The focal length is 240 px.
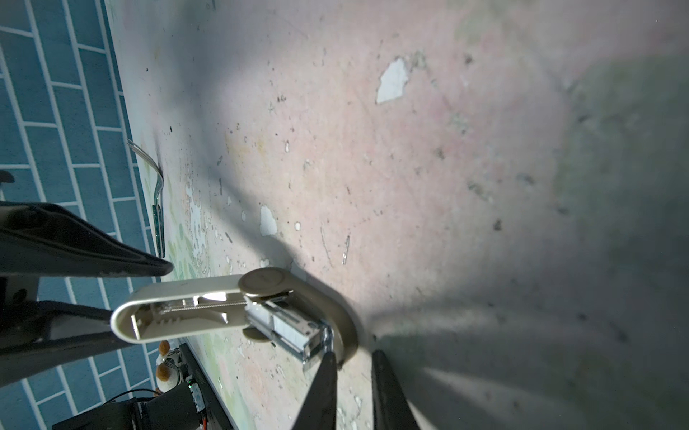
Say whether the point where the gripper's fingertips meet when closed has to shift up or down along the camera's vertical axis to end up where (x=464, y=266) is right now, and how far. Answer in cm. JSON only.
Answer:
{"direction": "up", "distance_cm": 4.0}

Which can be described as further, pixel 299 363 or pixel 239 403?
pixel 239 403

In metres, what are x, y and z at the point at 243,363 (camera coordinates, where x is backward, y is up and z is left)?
(-0.223, -0.119, 0.098)

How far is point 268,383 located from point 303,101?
188 millimetres

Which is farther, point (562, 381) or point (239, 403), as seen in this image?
point (239, 403)

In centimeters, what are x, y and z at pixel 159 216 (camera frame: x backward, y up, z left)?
(-36.2, 1.2, 28.5)

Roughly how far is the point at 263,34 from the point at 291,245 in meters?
0.095

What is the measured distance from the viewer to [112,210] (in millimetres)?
486

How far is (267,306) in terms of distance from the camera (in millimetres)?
104

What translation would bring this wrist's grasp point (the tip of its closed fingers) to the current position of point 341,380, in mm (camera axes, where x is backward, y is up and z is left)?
(-24, -20, 3)

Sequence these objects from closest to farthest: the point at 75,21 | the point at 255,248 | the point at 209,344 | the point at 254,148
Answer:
the point at 254,148
the point at 255,248
the point at 209,344
the point at 75,21

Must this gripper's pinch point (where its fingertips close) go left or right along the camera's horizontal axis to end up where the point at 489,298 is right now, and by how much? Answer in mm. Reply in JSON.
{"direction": "right", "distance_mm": 38}

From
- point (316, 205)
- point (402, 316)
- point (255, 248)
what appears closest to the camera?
point (402, 316)

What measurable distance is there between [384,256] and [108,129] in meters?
0.632

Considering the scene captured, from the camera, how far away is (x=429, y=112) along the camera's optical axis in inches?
2.65

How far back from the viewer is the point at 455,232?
0.224 feet

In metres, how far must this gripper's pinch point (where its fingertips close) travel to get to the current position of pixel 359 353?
0.012

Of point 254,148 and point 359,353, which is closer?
point 359,353

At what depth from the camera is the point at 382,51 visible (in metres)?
0.074

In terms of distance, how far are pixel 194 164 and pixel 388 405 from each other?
0.233m

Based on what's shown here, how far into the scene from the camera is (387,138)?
0.078m

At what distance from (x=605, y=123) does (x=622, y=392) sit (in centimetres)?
5.1

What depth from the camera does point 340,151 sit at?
0.303 feet

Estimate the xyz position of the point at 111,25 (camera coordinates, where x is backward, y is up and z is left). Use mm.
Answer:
(-384, 295, 376)

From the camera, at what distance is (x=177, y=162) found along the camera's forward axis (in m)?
0.256

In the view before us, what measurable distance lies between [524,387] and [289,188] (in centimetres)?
11.0

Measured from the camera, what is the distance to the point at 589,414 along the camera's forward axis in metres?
0.054
